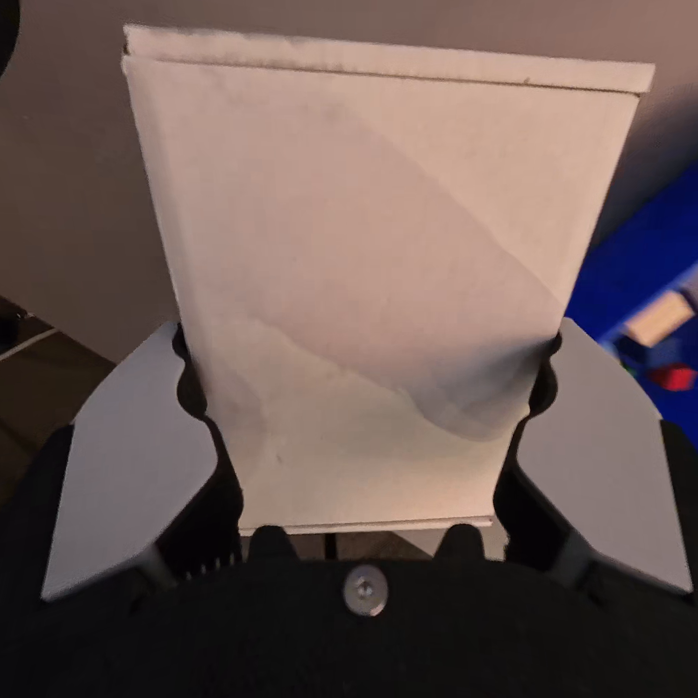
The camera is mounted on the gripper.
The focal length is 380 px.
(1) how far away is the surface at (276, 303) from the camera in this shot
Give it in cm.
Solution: The depth at the surface at (276, 303) is 9.6 centimetres.
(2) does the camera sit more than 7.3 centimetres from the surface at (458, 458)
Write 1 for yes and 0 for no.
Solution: 1
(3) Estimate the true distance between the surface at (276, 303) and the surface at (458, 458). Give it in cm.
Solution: The surface at (276, 303) and the surface at (458, 458) sit about 8.3 centimetres from each other.
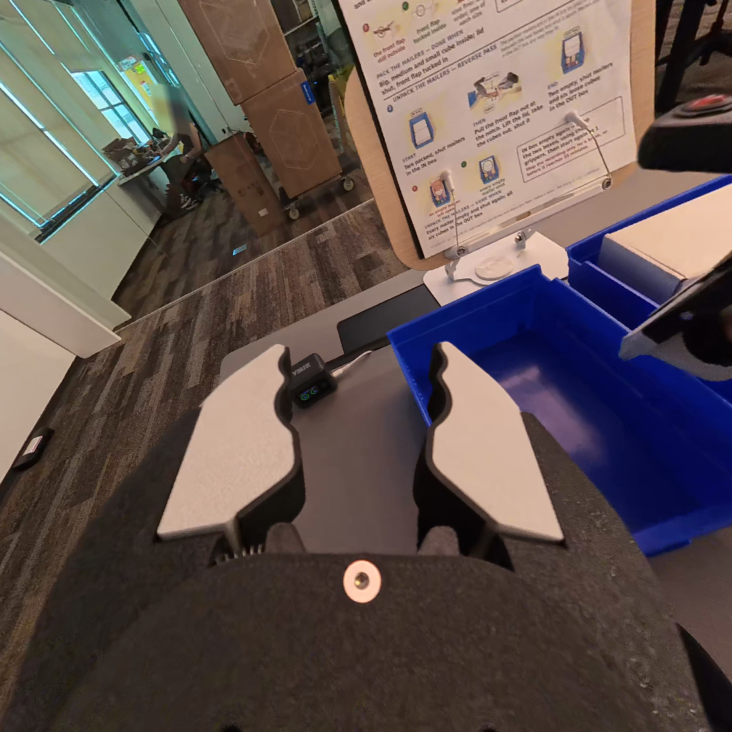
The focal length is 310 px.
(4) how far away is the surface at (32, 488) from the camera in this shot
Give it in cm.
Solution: The depth at the surface at (32, 488) is 186.7 centimetres.
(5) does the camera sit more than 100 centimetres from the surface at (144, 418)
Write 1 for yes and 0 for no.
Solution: 1
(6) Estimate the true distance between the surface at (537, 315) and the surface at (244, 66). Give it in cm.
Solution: The surface at (537, 315) and the surface at (244, 66) sit about 289.1 centimetres from each other.
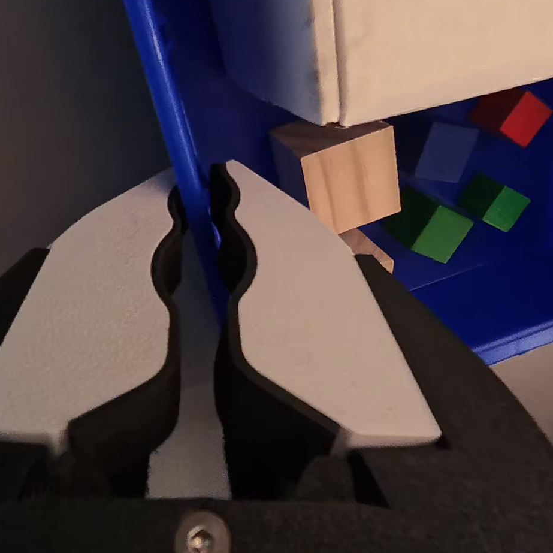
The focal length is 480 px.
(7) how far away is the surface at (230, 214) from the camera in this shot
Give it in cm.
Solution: The depth at the surface at (230, 214) is 10.4 centimetres.
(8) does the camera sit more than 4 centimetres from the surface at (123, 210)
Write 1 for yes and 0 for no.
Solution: 1
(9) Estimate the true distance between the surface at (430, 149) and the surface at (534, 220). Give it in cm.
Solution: The surface at (430, 149) and the surface at (534, 220) sit about 10.3 centimetres from each other.
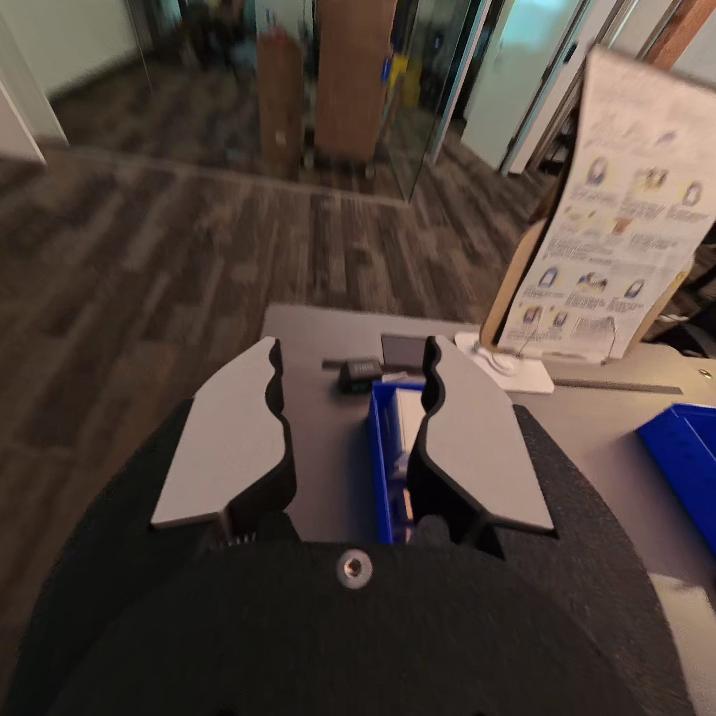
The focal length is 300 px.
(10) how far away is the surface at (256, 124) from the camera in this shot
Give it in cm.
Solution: The depth at the surface at (256, 124) is 331.5 centimetres.
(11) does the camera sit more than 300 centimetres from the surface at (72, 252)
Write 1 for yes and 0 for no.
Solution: 0
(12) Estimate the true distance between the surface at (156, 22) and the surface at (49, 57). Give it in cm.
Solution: The surface at (156, 22) and the surface at (49, 57) sit about 190.2 centimetres from each other.
